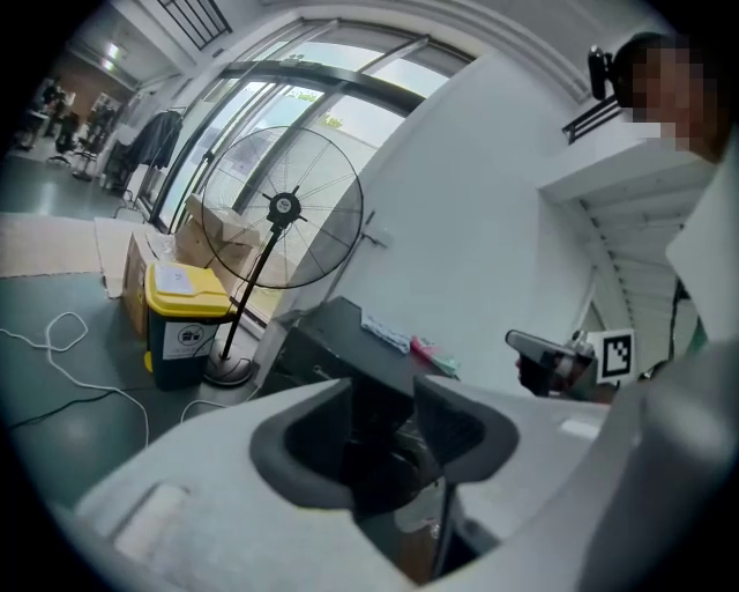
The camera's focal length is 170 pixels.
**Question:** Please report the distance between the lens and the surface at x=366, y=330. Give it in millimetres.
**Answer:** Looks like 580 mm.

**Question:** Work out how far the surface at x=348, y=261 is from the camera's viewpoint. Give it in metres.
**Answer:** The depth is 1.065 m.

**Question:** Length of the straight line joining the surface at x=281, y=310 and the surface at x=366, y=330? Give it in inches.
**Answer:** Around 29.0 in, point to point.

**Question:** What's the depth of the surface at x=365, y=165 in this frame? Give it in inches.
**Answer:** The surface at x=365, y=165 sits about 38.6 in away.

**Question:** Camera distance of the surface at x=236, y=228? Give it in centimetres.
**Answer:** The depth is 89.5 cm.

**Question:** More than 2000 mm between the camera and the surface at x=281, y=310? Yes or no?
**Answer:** No

